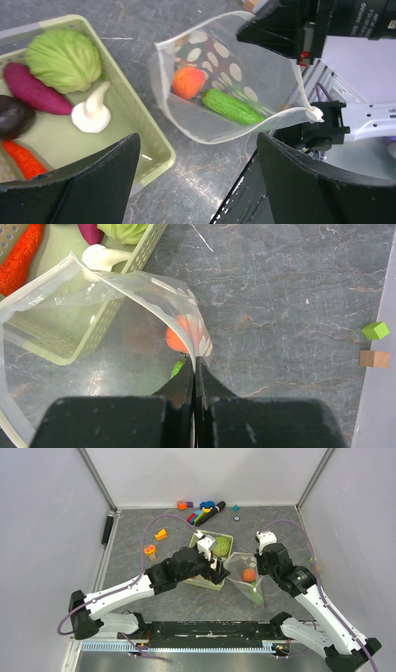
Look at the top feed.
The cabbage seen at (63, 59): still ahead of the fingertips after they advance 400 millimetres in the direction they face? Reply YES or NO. NO
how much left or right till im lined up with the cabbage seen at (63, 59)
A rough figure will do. Close to 8 inches left.
